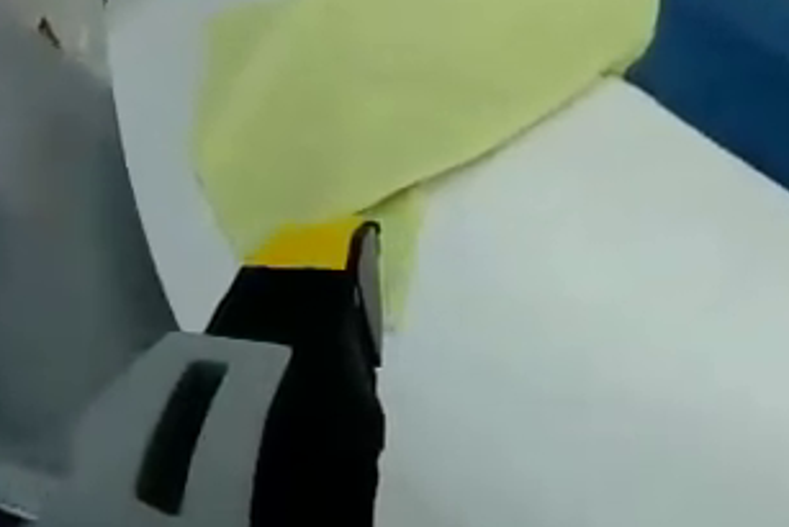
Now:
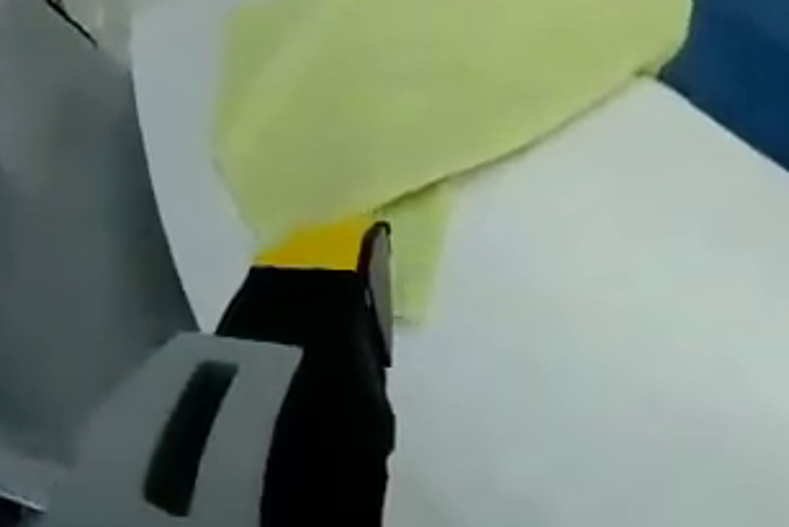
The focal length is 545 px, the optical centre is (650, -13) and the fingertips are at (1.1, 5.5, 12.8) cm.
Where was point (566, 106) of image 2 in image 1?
[535, 108]
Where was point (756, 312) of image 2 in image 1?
[727, 311]
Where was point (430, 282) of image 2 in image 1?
[406, 287]
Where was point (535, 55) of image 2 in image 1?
[504, 57]
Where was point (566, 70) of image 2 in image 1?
[534, 72]
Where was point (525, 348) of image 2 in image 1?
[502, 350]
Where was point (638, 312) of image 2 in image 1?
[611, 313]
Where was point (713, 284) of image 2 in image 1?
[683, 283]
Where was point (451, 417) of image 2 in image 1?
[435, 420]
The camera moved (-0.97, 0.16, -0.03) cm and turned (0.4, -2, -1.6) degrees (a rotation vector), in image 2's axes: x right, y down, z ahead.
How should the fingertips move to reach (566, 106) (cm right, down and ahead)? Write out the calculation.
In image 1: (535, 108)
Lens distortion: too large to triangulate
Depth ≈ 29.6 cm
Right of the camera ≈ -4.7 cm
Down from the camera ≈ 6.7 cm
Offset = (right, down, depth) - fingertips = (-4.7, 6.7, 29.6) - (1.1, 5.5, 12.8) = (-5.8, 1.2, 16.8) cm
Is that point where the fingertips would close? no
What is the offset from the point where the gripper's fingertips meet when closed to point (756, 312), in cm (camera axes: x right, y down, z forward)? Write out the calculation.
In image 1: (727, 311)
Lens distortion: too large to triangulate
Depth ≈ 19.9 cm
Right of the camera ≈ 4.5 cm
Down from the camera ≈ 13.8 cm
Offset = (right, down, depth) - fingertips = (4.5, 13.8, 19.9) - (1.1, 5.5, 12.8) = (3.4, 8.3, 7.1) cm
Is that point where the fingertips would close? no
